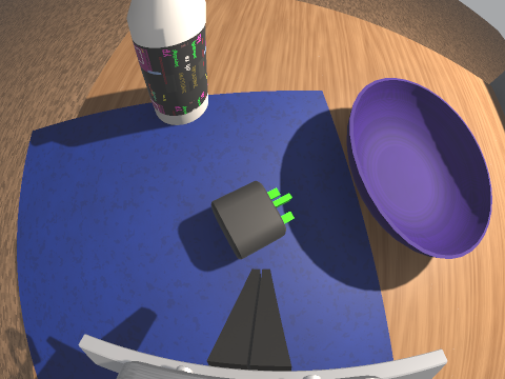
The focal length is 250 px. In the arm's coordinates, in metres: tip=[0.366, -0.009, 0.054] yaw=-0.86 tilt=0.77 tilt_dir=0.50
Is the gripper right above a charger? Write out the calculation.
Charger: pixel (250, 218)
Going straight down, the gripper lands at: (248, 274)
Gap right in the image ≈ -0.003 m
Gap up in the image ≈ 0.037 m
Image right, in the arm's axes = (cos(yaw), sin(yaw)) = (cos(-0.86), sin(-0.86)) = (0.652, -0.758)
Image up, in the arm's axes = (-sin(yaw), cos(yaw)) = (0.758, 0.652)
Move = gap right · image right + gap up · image up = -0.003 · (0.652, -0.758) + 0.037 · (0.758, 0.652) = (0.026, 0.026) m
Target = tip + move = (0.366, -0.009) + (0.026, 0.026) = (0.392, 0.017) m
Distance to move = √(0.026² + 0.026²) = 0.037 m
Lined up (within 0.02 m)? 0.037 ≥ 0.02, so no
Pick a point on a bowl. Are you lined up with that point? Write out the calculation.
Bowl: pixel (419, 168)
Going straight down, the gripper lands at: (248, 274)
Gap right in the image ≈ 0.181 m
Gap up in the image ≈ 0.107 m
Image right, in the arm's axes = (cos(yaw), sin(yaw)) = (cos(-0.86), sin(-0.86)) = (0.652, -0.758)
Image up, in the arm's axes = (-sin(yaw), cos(yaw)) = (0.758, 0.652)
Move = gap right · image right + gap up · image up = 0.181 · (0.652, -0.758) + 0.107 · (0.758, 0.652) = (0.199, -0.067) m
Target = tip + move = (0.366, -0.009) + (0.199, -0.067) = (0.565, -0.076) m
Distance to move = √(0.199² + (-0.067)²) = 0.210 m
Lined up (within 0.02 m)? 0.210 ≥ 0.02, so no
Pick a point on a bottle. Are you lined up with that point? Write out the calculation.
Bottle: pixel (172, 56)
Going straight down, the gripper lands at: (248, 274)
Gap right in the image ≈ -0.067 m
Gap up in the image ≈ 0.129 m
Image right, in the arm's axes = (cos(yaw), sin(yaw)) = (cos(-0.86), sin(-0.86)) = (0.652, -0.758)
Image up, in the arm's axes = (-sin(yaw), cos(yaw)) = (0.758, 0.652)
Move = gap right · image right + gap up · image up = -0.067 · (0.652, -0.758) + 0.129 · (0.758, 0.652) = (0.054, 0.135) m
Target = tip + move = (0.366, -0.009) + (0.054, 0.135) = (0.420, 0.126) m
Distance to move = √(0.054² + 0.135²) = 0.145 m
Lined up (within 0.02 m)? 0.145 ≥ 0.02, so no
